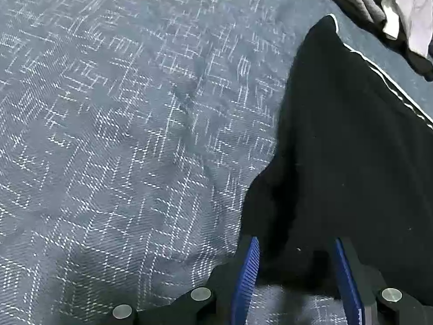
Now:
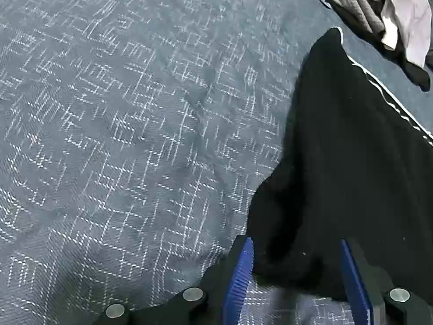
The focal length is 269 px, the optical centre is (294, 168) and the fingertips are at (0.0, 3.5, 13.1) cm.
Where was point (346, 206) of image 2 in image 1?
[347, 200]
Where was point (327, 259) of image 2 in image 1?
[330, 257]
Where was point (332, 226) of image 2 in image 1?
[331, 221]
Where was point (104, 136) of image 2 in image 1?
[88, 134]
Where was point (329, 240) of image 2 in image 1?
[327, 237]
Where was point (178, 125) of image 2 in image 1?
[165, 119]
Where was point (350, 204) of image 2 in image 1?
[351, 198]
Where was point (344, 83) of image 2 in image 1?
[342, 72]
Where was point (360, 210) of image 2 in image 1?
[363, 204]
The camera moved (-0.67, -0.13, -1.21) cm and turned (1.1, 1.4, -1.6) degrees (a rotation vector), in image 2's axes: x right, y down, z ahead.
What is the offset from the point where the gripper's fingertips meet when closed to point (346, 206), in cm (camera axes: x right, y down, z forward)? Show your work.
Match in image 1: (347, 200)
Lens distortion: small
Corrected for the turn = (347, 200) rotated by (-1.1, -1.4, 1.6) degrees = (339, 206)
Shift in x = 339 − 346 = -7 px, too small to triangulate
Depth by eye ≈ 19.4 cm
Right of the camera = (x − centre x) × depth ÷ focal length = (346 − 294) × 19.4 ÷ 269 = 3.8 cm
Down from the camera = (y − centre y) × depth ÷ focal length = (206 − 168) × 19.4 ÷ 269 = 2.7 cm
From the fingertips = (right, down, depth) − fingertips = (3.8, 2.7, 19.4) − (0.0, 3.5, 13.1) = (3.8, -0.8, 6.3) cm
Between the fingers? no
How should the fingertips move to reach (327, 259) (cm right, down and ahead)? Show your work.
Match in image 1: (330, 257)
Lens distortion: small
Corrected for the turn = (330, 257) rotated by (-1.1, -1.4, 1.6) degrees = (321, 263)
Shift in x = 321 − 327 = -6 px, too small to triangulate
Depth by eye ≈ 16.2 cm
Right of the camera ≈ 2.1 cm
Down from the camera ≈ 5.8 cm
From the fingertips = (right, down, depth) − fingertips = (2.1, 5.8, 16.2) − (0.0, 3.5, 13.1) = (2.1, 2.3, 3.1) cm
Between the fingers? no
